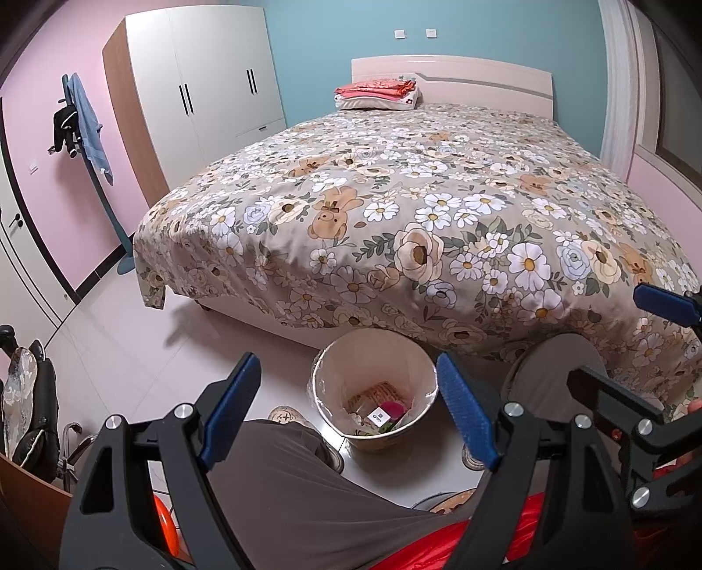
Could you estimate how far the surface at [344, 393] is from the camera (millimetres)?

655 millimetres, roughly.

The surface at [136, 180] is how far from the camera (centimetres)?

Close to 168.8 centimetres.

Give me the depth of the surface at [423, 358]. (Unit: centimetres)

Looks like 51.6 centimetres.

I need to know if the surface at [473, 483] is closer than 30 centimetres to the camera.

no

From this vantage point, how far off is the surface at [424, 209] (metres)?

Depth: 0.429 metres.

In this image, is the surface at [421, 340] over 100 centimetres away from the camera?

no

